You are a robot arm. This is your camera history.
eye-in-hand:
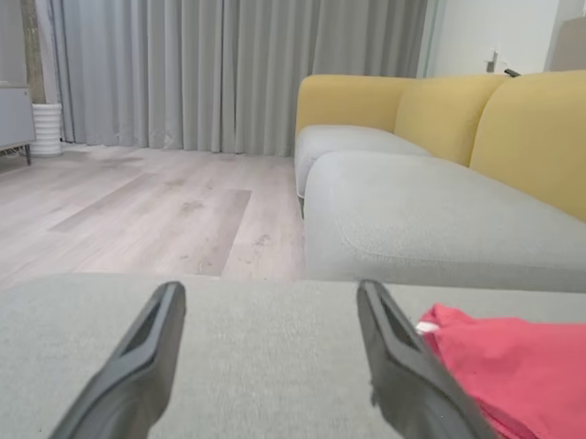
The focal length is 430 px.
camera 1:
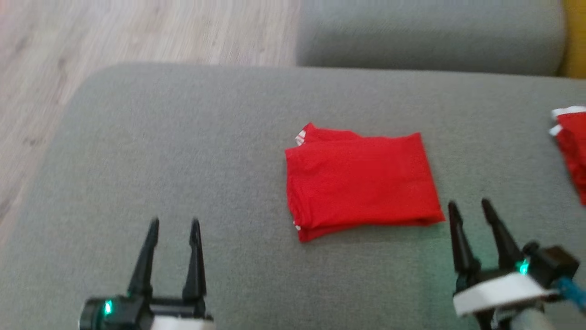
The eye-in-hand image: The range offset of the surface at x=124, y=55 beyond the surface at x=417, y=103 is 110 cm.
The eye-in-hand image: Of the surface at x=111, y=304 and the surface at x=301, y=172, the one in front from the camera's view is the surface at x=111, y=304.
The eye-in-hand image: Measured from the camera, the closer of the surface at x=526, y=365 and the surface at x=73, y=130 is the surface at x=526, y=365.
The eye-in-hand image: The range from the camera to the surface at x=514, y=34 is 204 cm.
